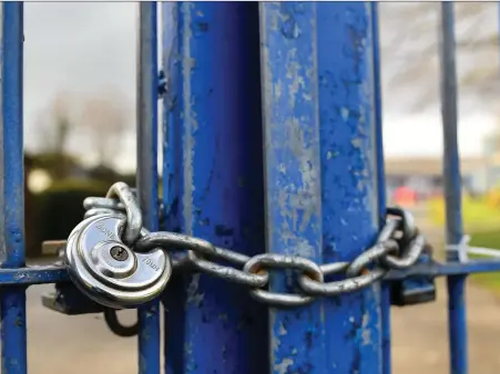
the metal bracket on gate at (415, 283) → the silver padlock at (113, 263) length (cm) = 25.0
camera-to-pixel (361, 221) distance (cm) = 69.9
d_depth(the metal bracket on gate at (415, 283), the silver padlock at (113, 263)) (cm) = 12.3
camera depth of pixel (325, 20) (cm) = 69.9
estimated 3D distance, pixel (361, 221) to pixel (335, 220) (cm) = 2.2
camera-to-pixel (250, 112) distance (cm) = 69.3
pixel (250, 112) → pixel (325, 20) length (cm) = 8.6
